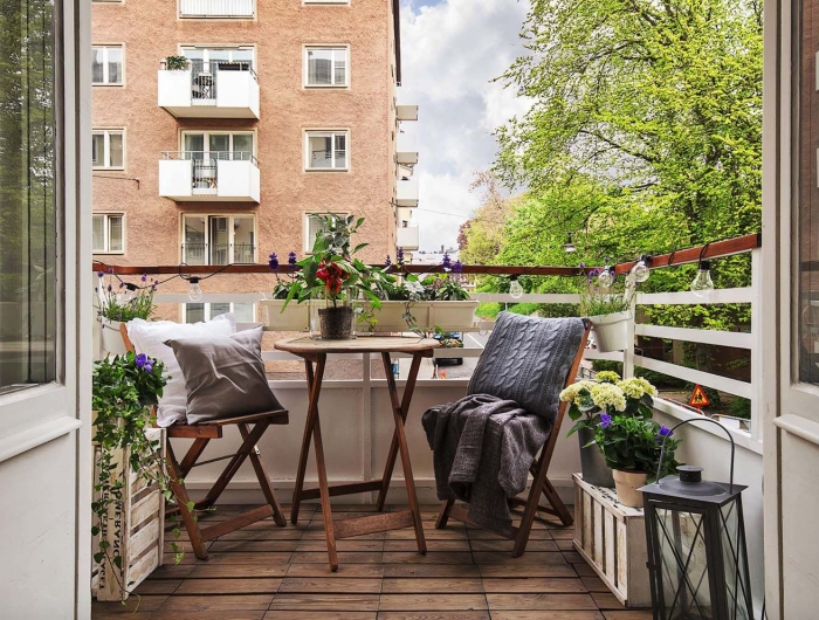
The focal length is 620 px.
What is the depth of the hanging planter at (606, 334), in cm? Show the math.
Edge pixels: (609, 313), (609, 352)
Real span ≈ 17.1 cm
Span in pixels = 352 − 313 = 39 px
Depth = focal length × real span / span in pixels = 620 × 17.1 / 39 = 271.8 cm
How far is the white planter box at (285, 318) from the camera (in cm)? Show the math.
Edge pixels: (259, 315), (309, 317)
Real span ≈ 22.0 cm
Span in pixels = √((309 − 259)² + (317 − 315)²) = 50 px
Depth = focal length × real span / span in pixels = 620 × 22.0 / 50 = 272.8 cm
